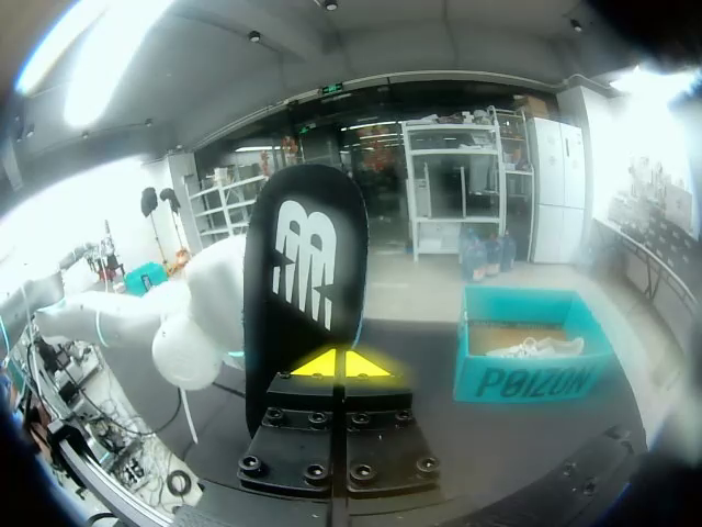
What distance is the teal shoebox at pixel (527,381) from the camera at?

12.9 in, roughly.

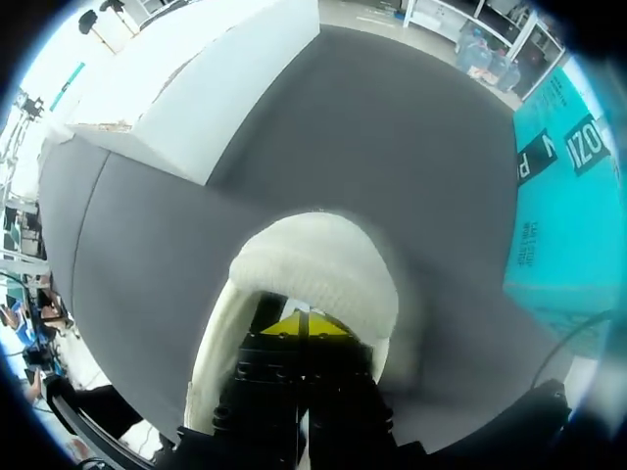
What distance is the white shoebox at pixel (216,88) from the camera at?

4.8 in, roughly.

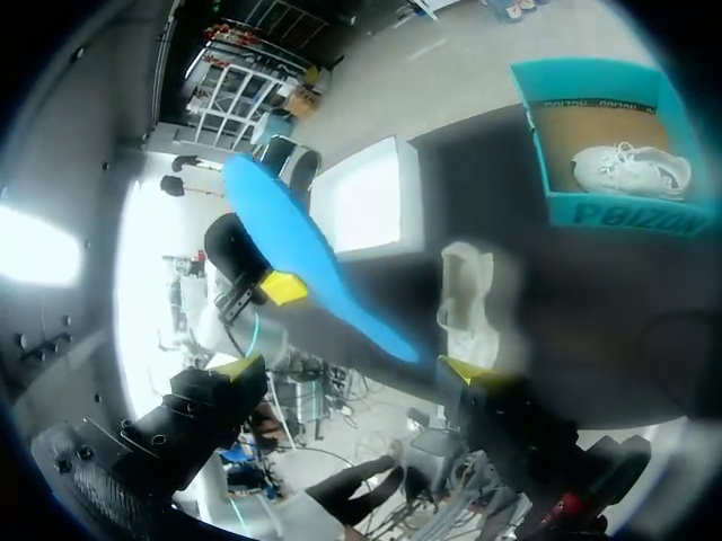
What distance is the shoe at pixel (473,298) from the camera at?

15.4 in, roughly.

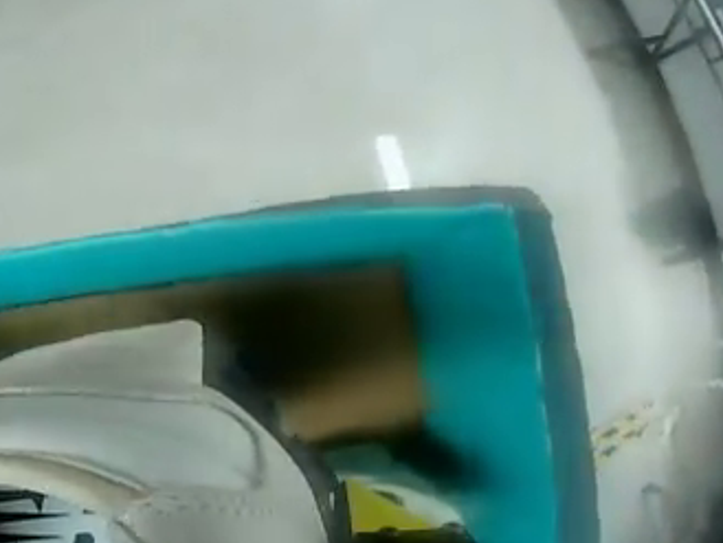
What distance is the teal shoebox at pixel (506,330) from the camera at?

11.7 in, roughly.

